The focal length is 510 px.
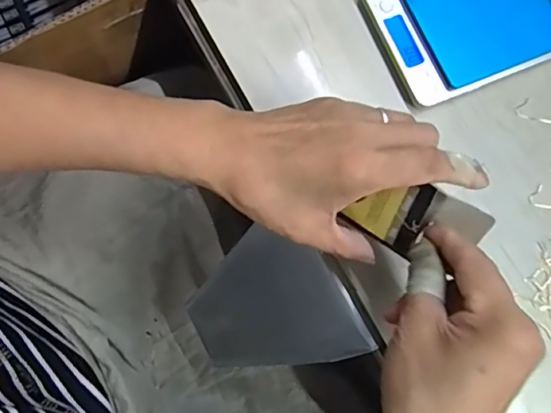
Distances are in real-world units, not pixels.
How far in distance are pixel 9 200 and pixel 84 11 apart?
0.611 feet

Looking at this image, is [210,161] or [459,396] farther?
[210,161]

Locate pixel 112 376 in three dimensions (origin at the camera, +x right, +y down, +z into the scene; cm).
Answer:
(-14.2, 14.7, 44.2)

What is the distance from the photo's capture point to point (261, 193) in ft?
0.899

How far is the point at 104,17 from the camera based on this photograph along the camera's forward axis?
1.342ft

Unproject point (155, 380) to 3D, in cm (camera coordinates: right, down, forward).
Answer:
(-12.1, 17.5, 51.6)

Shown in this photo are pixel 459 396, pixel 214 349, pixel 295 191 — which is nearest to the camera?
pixel 459 396

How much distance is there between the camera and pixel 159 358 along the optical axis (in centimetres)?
52.5

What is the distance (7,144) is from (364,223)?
210mm

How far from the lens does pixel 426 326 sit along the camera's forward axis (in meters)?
0.253

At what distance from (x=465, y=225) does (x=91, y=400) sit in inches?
10.93

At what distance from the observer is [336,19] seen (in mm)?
382

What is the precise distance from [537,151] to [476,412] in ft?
0.714

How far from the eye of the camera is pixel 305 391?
0.467m

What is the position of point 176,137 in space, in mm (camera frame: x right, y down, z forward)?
(-54, -38, 274)

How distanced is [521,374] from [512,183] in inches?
6.81

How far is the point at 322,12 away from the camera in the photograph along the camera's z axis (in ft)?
1.254

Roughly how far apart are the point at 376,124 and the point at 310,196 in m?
0.056

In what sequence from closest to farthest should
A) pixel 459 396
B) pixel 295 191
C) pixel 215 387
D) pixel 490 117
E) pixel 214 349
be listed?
pixel 459 396, pixel 295 191, pixel 490 117, pixel 214 349, pixel 215 387

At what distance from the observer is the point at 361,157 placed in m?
0.255

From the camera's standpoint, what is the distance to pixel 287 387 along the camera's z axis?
0.481m

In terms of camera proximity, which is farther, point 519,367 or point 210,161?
point 210,161
